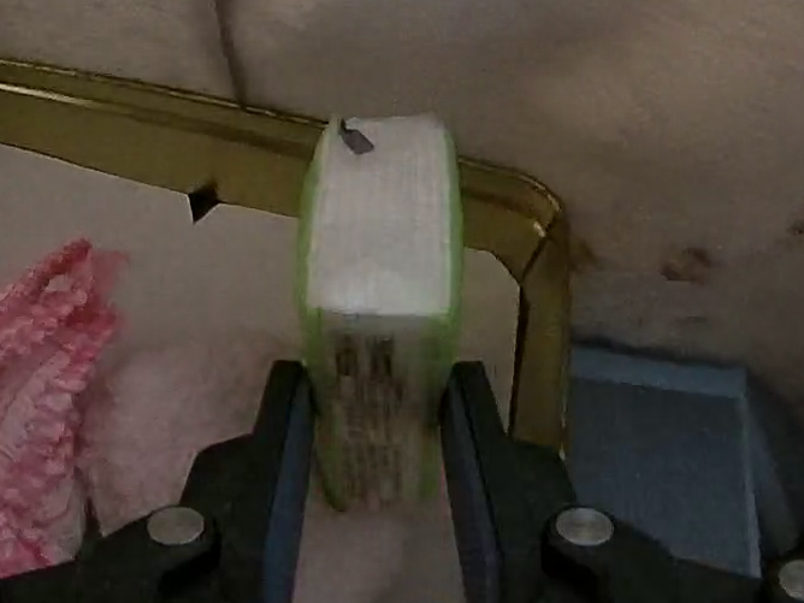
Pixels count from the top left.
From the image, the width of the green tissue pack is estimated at 2.2 centimeters.
